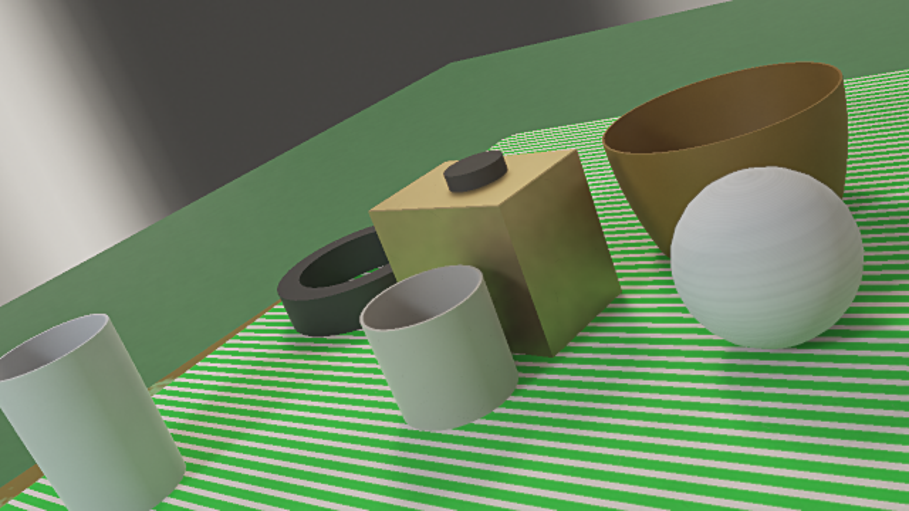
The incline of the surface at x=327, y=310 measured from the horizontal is 90°.
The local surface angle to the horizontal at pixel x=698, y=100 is 87°.
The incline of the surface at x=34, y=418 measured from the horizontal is 89°.
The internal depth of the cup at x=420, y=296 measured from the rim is 0.043 meters.
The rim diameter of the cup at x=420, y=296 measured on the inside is 0.052 meters.
